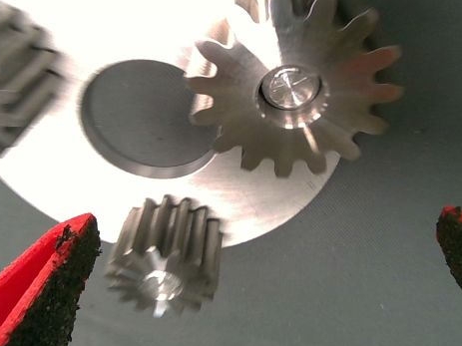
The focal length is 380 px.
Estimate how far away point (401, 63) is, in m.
0.127
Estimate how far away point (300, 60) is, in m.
0.087
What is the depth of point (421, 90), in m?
0.132
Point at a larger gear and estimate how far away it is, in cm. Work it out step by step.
Location: (289, 96)
Edge pixels: (244, 167), (337, 6)
Apparent size = √((337 − 244)² + (167 − 6)²) = 186 px
True size ≈ 4.7 cm
Distance = focal length × true size / apparent size = 380 × 4.7 / 186 = 9.6 cm
